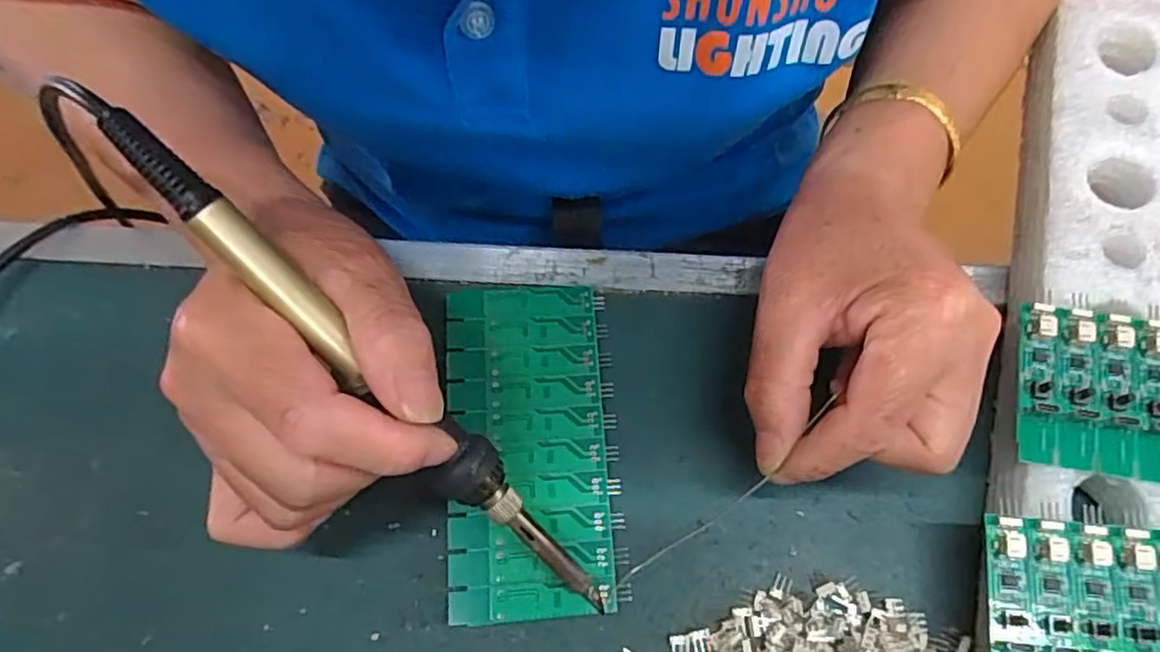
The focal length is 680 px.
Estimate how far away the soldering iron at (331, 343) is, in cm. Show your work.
Edge pixels: (39, 96), (598, 589)
Actual size across the view ≈ 23.4 cm
Size in the image = √((598 − 39)² + (589 − 96)²) = 745 px
Distance = focal length × actual size / size in the image = 680 × 23.4 / 745 = 21.4 cm
